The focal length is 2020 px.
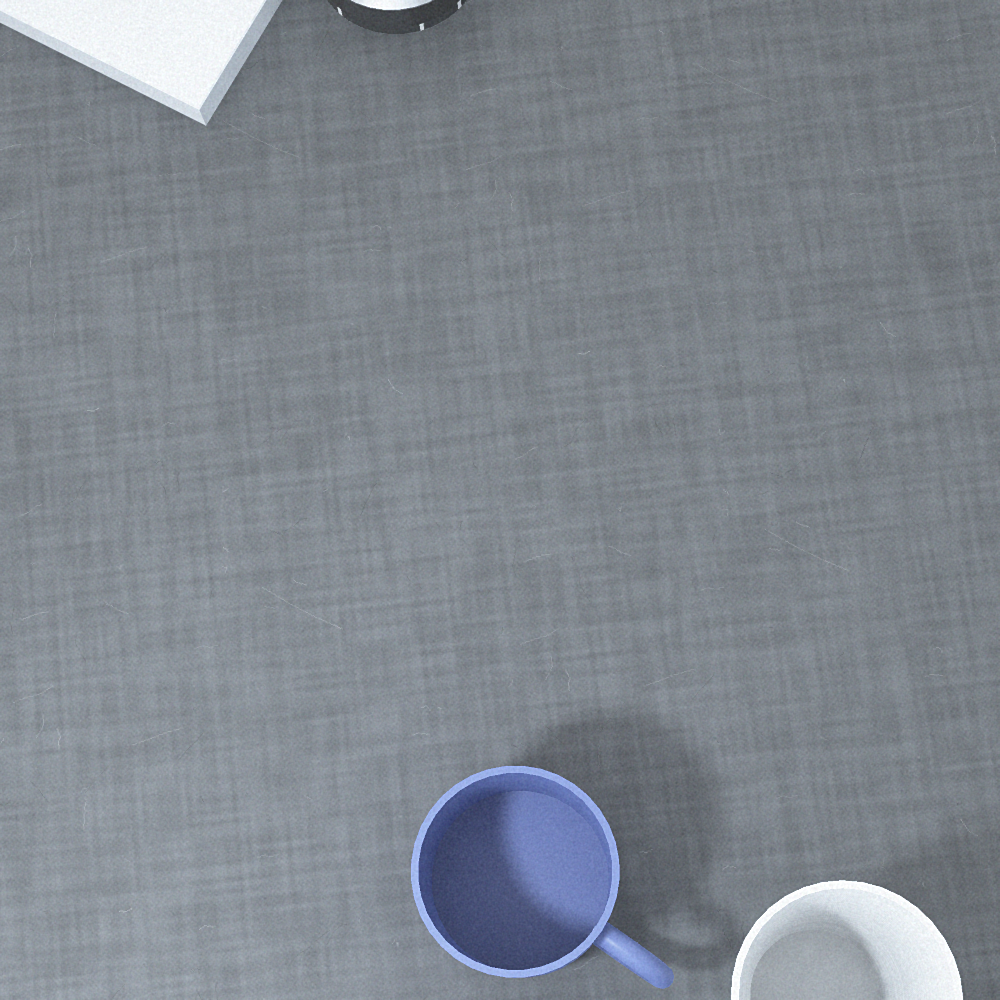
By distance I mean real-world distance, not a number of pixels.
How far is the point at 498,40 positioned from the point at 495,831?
0.393 m

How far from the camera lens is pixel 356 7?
0.994 meters

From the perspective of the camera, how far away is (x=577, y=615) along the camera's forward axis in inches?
37.26

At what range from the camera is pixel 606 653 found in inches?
37.08

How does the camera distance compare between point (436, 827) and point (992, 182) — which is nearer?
point (436, 827)

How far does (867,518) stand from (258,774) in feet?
1.013

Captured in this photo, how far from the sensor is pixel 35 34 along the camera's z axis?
1.014 metres

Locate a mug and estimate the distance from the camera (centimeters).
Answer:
(522, 877), 91.5 centimeters

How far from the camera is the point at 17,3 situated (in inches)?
39.65

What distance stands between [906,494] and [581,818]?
216 mm

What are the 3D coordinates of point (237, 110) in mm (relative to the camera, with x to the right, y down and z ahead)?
(-131, -195, 1012)

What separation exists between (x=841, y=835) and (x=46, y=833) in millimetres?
364

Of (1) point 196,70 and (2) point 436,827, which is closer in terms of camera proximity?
(2) point 436,827

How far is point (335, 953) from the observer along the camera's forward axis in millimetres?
914

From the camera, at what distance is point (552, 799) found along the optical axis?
92.3 cm

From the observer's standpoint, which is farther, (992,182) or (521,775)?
(992,182)

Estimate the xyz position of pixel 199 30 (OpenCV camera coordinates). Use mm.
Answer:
(-149, -232, 1000)

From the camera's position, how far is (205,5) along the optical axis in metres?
1.003
